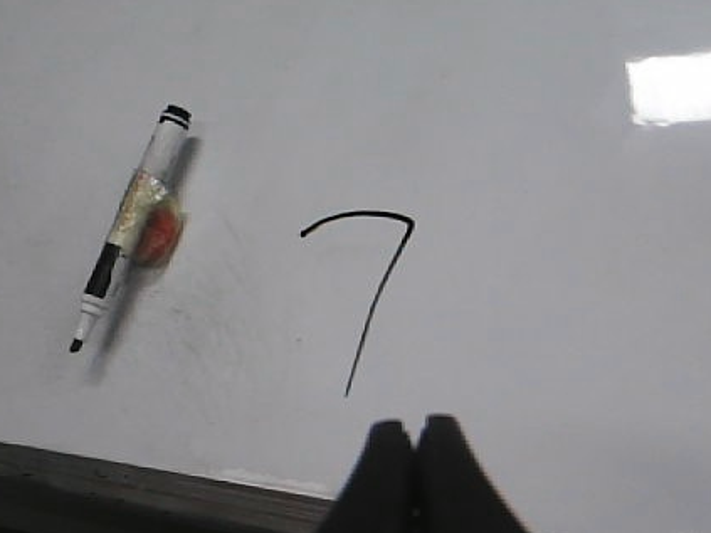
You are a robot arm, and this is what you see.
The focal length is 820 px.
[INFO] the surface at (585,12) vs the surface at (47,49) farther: surface at (47,49)
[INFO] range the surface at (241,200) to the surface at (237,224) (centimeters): 1.3
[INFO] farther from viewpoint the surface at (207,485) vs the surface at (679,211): surface at (207,485)
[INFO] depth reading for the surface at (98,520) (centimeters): 42.4
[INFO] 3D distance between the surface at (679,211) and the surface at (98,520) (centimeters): 31.4
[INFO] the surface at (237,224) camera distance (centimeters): 42.9
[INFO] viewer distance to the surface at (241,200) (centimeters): 43.3
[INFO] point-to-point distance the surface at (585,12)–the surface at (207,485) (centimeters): 27.9
